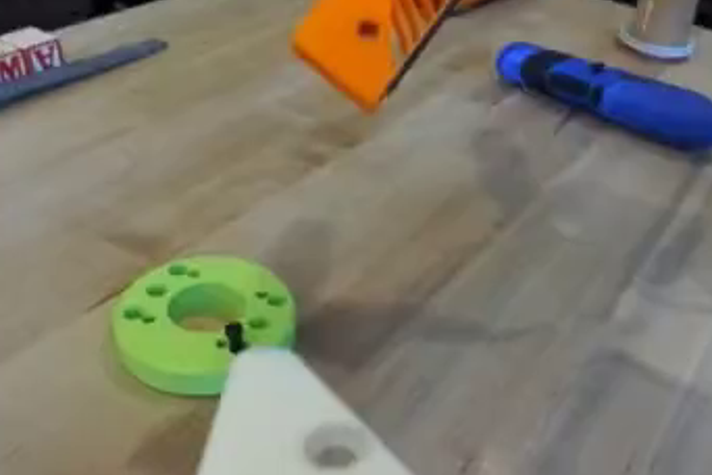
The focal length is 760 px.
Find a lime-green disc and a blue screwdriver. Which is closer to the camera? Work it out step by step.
Lime-green disc: at (202, 292), depth ≈ 39.9 cm
Blue screwdriver: at (667, 113), depth ≈ 61.2 cm
Depths: 39.9 < 61.2
Answer: lime-green disc
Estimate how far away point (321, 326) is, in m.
0.411
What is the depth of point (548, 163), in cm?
58.7
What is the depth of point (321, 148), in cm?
56.3
